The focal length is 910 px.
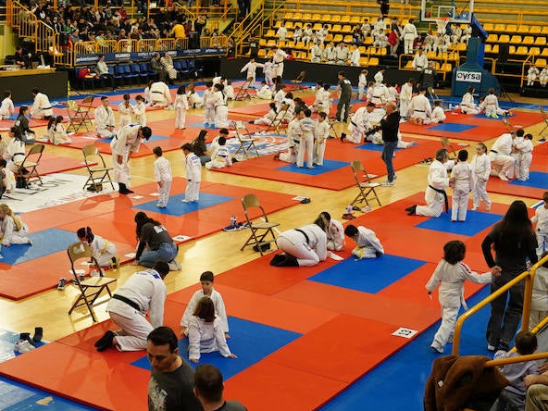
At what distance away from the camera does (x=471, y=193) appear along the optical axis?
1942 centimetres

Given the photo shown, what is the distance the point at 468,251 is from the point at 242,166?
7.75 metres

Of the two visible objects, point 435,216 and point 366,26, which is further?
point 366,26

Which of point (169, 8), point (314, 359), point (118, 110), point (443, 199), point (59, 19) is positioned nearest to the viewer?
point (314, 359)

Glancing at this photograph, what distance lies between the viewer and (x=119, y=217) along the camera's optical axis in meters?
17.0

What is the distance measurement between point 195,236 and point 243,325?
166 inches

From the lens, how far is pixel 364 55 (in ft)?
135

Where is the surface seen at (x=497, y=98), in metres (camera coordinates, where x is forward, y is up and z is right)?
(36.40, 4.18, 8.58)

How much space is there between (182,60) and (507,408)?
33.2m

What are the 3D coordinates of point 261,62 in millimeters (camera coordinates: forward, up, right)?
(40937, 6460, -587)

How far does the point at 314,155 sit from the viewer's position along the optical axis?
22633 mm

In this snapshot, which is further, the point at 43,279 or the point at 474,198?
the point at 474,198

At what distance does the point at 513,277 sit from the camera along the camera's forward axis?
11.3 m

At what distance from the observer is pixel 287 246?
14499 millimetres

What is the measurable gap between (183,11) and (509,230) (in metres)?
34.2

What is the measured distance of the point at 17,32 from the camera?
34.2 m

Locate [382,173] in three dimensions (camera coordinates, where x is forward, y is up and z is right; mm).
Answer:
(22385, 783, 2585)

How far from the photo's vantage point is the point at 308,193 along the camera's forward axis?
20.0 metres

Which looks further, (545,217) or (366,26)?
(366,26)

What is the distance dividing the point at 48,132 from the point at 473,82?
19.2m

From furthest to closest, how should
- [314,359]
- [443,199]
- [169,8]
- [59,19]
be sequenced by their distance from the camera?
[169,8]
[59,19]
[443,199]
[314,359]

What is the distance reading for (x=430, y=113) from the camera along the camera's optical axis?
29.9 metres

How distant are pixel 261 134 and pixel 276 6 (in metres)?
22.3
